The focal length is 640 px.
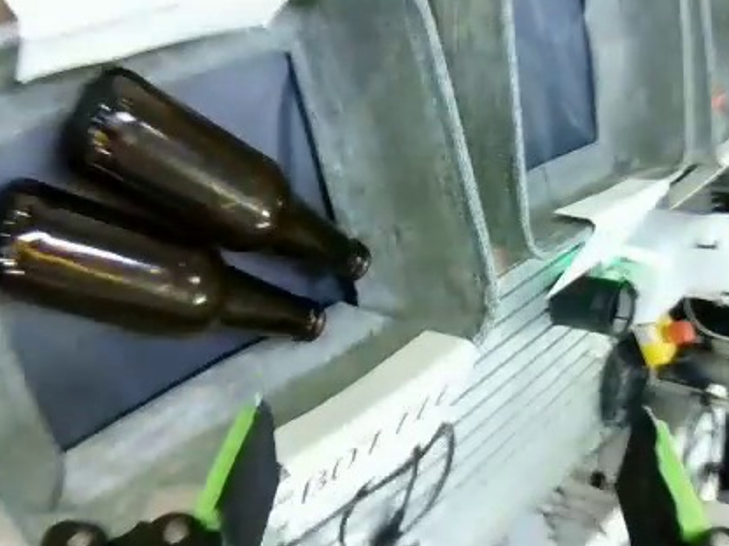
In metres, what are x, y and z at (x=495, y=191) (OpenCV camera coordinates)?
(0.087, -0.055, 0.419)

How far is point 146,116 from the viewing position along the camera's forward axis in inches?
10.78

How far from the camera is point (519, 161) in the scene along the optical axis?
0.39 meters

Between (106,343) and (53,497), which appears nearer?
(53,497)

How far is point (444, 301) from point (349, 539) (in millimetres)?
398

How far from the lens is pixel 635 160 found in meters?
0.61

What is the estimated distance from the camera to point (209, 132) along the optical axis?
30.0cm

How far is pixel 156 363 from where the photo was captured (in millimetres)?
337

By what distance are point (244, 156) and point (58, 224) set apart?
10.0 centimetres

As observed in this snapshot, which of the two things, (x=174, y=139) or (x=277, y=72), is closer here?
(x=174, y=139)

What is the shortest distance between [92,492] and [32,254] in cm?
13.4

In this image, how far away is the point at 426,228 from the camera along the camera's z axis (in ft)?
1.26

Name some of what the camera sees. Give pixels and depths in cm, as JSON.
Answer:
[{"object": "grey basket", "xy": [403, 161], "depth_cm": 37.8}]

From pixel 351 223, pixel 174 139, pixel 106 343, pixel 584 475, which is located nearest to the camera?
pixel 174 139

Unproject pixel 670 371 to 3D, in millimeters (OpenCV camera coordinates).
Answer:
(586, 191, 1117)

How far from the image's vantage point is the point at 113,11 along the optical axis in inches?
8.89

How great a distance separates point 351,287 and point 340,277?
0.02 metres

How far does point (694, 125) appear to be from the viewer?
0.61 metres
